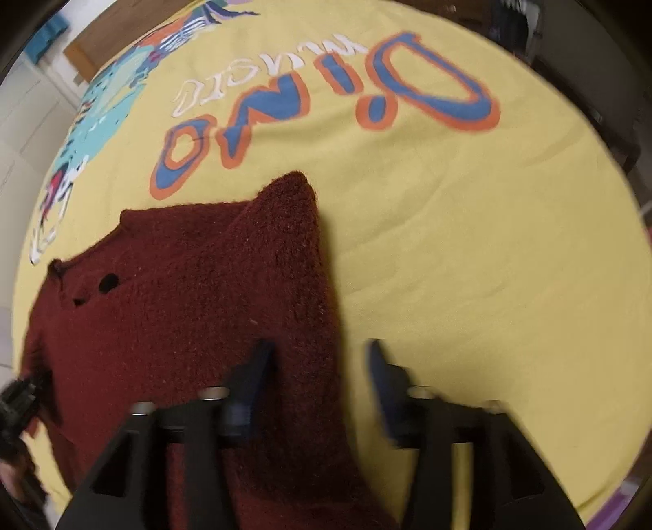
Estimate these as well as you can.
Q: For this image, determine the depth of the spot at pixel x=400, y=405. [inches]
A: 2.9 in
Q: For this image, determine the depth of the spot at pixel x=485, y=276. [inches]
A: 4.8 in
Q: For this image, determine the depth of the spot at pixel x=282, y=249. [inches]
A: 4.7 in
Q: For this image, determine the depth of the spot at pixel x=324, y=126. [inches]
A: 6.5 in
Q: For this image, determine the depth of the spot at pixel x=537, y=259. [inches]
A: 4.6 in
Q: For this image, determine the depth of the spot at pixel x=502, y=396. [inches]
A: 4.1 in
